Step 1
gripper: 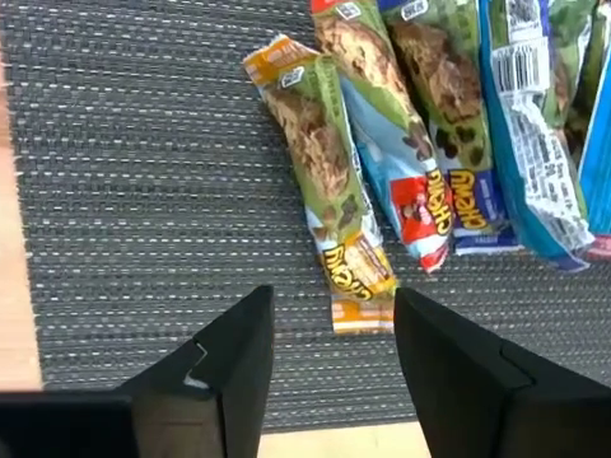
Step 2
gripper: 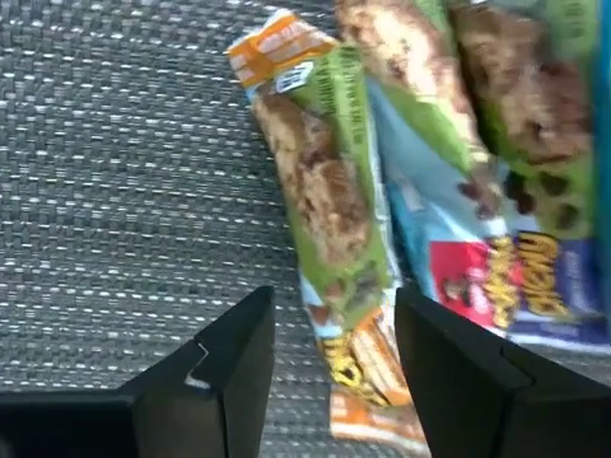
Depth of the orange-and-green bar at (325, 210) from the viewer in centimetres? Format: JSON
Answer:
{"result_cm": 10.8}
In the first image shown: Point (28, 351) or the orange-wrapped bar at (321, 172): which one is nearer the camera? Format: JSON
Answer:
{"result": "orange-wrapped bar at (321, 172)"}
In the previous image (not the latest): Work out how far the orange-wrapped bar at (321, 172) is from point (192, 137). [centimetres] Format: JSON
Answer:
{"result_cm": 6.0}
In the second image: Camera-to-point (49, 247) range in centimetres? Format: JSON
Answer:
{"result_cm": 12.9}
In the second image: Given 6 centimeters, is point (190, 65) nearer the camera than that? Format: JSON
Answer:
{"result": false}
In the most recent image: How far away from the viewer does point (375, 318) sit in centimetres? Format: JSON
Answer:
{"result_cm": 12.2}
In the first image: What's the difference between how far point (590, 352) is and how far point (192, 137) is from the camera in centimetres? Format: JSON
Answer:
{"result_cm": 7.9}
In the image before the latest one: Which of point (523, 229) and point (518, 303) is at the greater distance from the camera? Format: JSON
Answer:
{"result": "point (518, 303)"}
